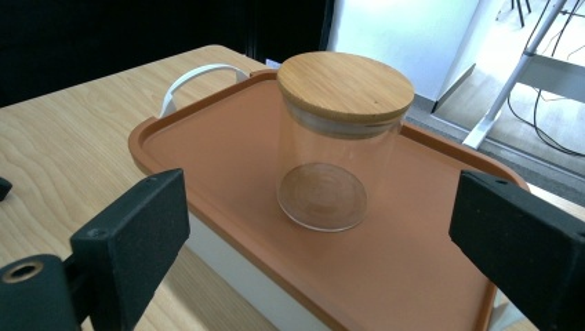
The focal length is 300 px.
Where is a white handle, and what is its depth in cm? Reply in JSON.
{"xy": [202, 71], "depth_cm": 25.8}
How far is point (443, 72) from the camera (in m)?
1.605
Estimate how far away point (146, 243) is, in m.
0.072
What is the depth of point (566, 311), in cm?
6.2
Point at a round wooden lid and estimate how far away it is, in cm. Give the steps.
Location: (340, 86)
Opposite edges: (278, 78), (413, 97)
Size in the image = √((413 - 278)² + (97 - 78)²) = 136 px
True size ≈ 6.3 cm
Distance = focal length · true size / size in the image = 300 · 6.3 / 136 = 13.9 cm
